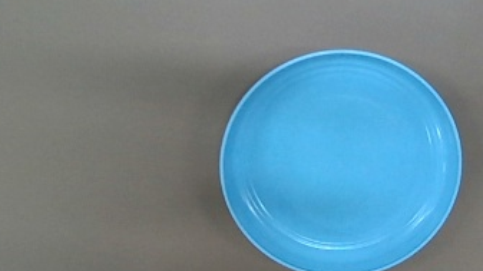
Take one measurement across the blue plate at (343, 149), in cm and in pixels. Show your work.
Physical span ≈ 19.5 cm
Opposite edges: (221, 164), (460, 164)
Apparent span = 460 - 221 = 239 px
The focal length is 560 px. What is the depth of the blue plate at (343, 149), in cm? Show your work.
Depth = focal length × physical span / apparent span = 560 × 19.5 / 239 = 45.7 cm
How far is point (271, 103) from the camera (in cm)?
45.1
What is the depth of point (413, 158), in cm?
46.8
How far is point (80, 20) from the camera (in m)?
0.438
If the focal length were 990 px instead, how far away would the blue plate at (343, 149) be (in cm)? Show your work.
Depth = focal length × physical span / apparent span = 990 × 19.5 / 239 = 80.8 cm
